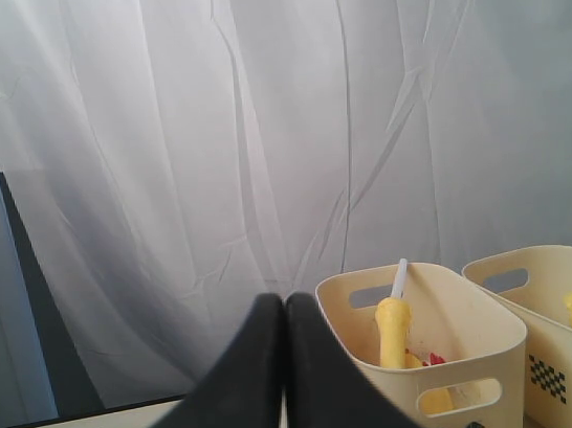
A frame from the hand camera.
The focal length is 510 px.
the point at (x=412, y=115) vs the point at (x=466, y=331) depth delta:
170 mm
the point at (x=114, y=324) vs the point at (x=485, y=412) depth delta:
479 mm
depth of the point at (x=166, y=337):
948 mm
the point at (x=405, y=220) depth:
851 mm
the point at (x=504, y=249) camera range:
883 mm
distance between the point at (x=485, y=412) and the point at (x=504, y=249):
456 mm
